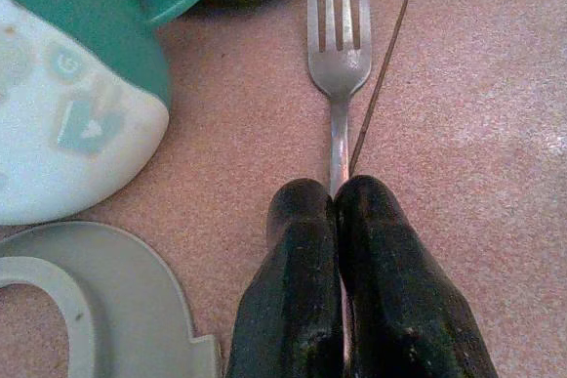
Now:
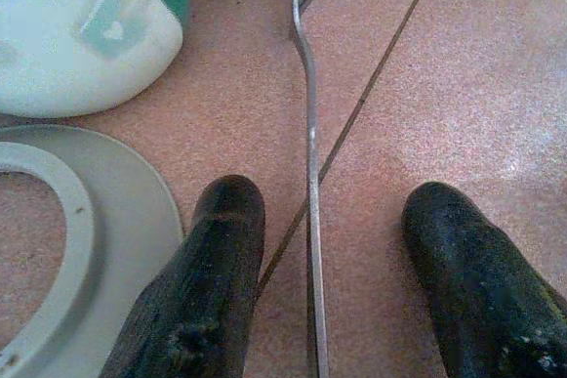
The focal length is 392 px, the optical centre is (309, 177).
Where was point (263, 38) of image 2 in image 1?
[251, 87]
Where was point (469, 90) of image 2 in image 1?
[478, 96]
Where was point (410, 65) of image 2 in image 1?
[408, 82]
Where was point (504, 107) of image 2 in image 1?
[519, 107]
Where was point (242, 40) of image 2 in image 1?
[231, 94]
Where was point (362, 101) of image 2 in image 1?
[363, 132]
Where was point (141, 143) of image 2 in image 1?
[146, 224]
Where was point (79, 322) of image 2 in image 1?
out of view
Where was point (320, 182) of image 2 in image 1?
moved
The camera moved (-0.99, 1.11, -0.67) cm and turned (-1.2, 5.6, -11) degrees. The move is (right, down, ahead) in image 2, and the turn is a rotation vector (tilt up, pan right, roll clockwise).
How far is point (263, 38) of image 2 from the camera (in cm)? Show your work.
Same point in image 1: (251, 87)
Lens distortion: small
Corrected for the turn = (251, 87) rotated by (1.2, -5.6, 11) degrees = (231, 63)
Shift in x = 231 - 263 = -32 px
Pixels from centre = 231 - 309 = -78 px
Depth = (focal length * move right - pixels from centre * move ahead) / shift = (392 * (-0.99) - (-78) * (-0.67)) / (-32) = (-388.08 - 52.26) / (-32) = -440.34 / (-32) = 13.8 cm
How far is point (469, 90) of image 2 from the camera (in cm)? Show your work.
Same point in image 1: (478, 96)
Lens distortion: small
Corrected for the turn = (478, 96) rotated by (1.2, -5.6, 11) degrees = (447, 120)
Shift in y = 120 - 90 = 30 px
Pixels from centre = 120 - 177 = -57 px
Depth = (focal length * move down - pixels from centre * move ahead) / shift = (392 * 1.11 - (-57) * (-0.67)) / 30 = (435.12 - 38.19) / 30 = 396.93 / 30 = 13.2 cm
